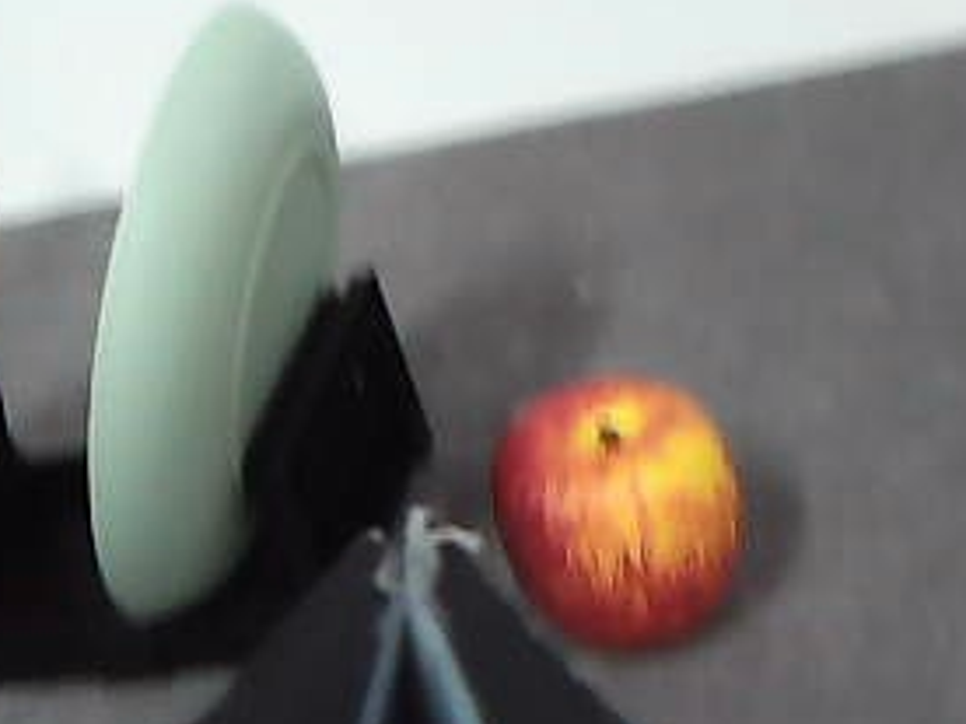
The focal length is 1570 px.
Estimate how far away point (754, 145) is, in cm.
72.0
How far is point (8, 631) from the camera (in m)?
0.512
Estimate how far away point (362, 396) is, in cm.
52.4
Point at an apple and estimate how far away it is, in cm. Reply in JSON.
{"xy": [617, 512], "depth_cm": 42.5}
